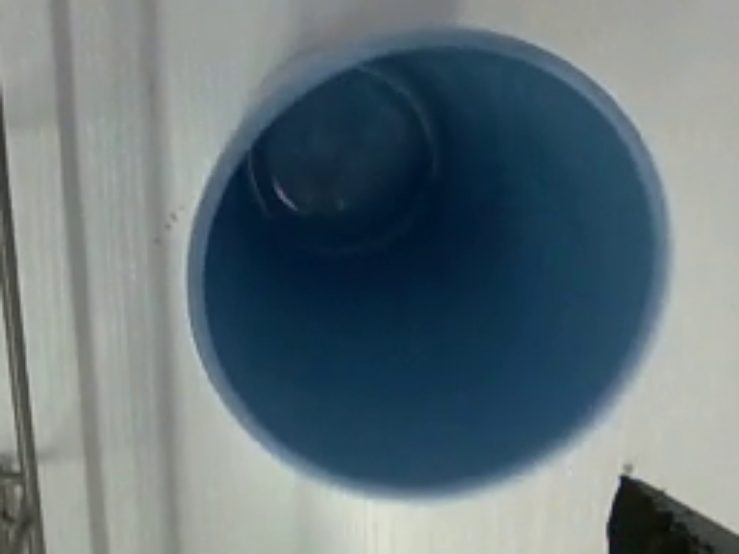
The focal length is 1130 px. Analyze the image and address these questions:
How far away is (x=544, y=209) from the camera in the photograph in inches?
10.00

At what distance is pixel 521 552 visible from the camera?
369 millimetres

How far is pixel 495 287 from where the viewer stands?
0.27 m

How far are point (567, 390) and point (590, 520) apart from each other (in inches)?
6.36

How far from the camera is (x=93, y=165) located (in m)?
0.31

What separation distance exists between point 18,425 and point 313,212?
10.8 cm

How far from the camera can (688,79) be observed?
0.33 m

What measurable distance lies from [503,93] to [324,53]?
0.09 meters

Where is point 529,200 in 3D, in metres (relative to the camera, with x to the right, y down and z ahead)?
(0.036, -0.017, 0.265)

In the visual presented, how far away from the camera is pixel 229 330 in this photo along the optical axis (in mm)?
215

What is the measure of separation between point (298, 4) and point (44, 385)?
0.432 ft

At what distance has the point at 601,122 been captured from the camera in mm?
201

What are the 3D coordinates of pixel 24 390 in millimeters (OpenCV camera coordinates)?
(-102, 34, 325)

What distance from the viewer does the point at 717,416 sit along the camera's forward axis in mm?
367

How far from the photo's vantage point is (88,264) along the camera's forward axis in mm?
319

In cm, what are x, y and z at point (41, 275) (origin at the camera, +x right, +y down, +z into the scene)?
(-9.4, 0.0, 31.8)
